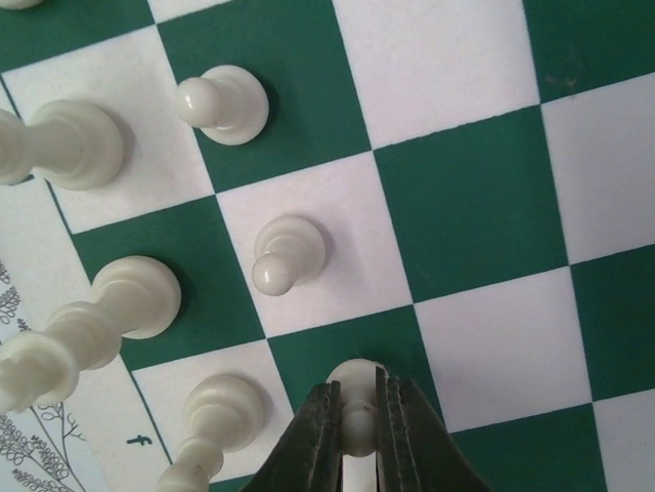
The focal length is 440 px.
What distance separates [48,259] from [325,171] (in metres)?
0.071

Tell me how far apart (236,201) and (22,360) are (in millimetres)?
50

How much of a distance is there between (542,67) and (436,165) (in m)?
0.029

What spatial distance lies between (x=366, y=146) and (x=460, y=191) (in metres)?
0.023

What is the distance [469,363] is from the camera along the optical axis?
0.105 metres

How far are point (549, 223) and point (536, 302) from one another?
19mm

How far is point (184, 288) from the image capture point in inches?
4.26

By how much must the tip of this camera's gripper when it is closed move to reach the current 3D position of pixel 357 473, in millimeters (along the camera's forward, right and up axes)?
(22, 0, -26)

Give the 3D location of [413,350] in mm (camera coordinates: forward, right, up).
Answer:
(106, 21, -25)

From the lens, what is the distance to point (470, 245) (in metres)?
0.099

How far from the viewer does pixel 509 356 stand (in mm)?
104

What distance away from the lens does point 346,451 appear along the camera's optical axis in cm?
8.6

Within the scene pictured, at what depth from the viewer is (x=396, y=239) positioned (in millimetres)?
100

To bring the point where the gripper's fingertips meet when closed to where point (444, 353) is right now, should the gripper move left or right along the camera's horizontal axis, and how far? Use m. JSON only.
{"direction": "right", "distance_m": 0.020}

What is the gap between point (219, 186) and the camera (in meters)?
0.102

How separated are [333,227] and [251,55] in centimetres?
4.0

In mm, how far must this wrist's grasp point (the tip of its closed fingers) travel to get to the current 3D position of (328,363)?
18

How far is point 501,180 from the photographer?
0.095 metres

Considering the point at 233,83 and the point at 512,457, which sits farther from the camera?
the point at 512,457

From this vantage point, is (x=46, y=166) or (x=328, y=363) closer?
(x=46, y=166)

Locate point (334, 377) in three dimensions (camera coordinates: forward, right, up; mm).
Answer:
(103, 2, -31)

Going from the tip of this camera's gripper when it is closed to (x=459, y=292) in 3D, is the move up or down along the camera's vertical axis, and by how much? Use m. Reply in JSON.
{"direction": "up", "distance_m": 0.024}

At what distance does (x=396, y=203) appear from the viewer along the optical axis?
98 millimetres

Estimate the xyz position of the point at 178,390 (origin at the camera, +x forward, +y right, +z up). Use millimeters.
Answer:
(115, -38, -37)
